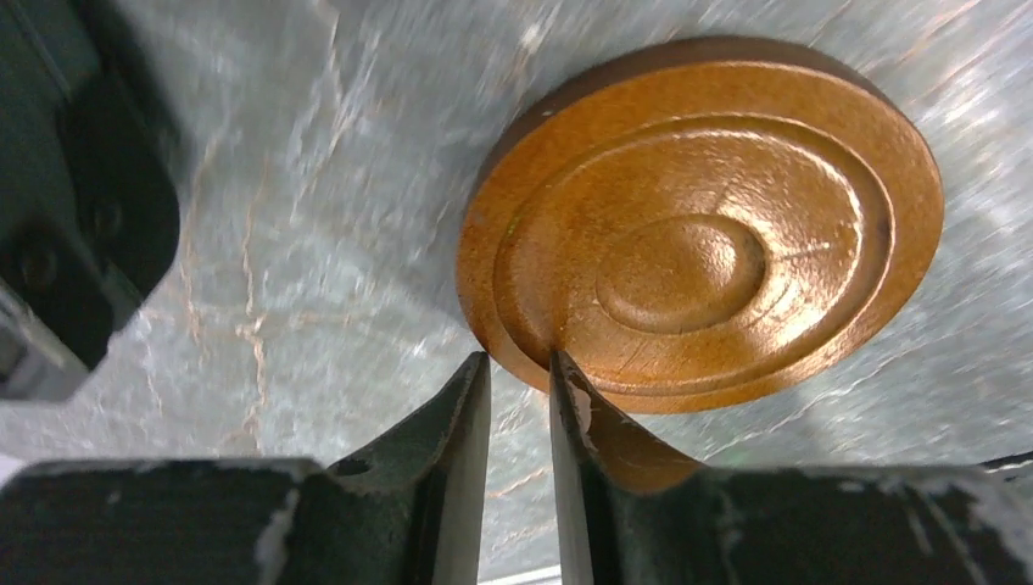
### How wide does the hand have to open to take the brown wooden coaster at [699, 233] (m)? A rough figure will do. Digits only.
0.10

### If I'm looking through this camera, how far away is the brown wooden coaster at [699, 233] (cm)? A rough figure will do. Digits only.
12

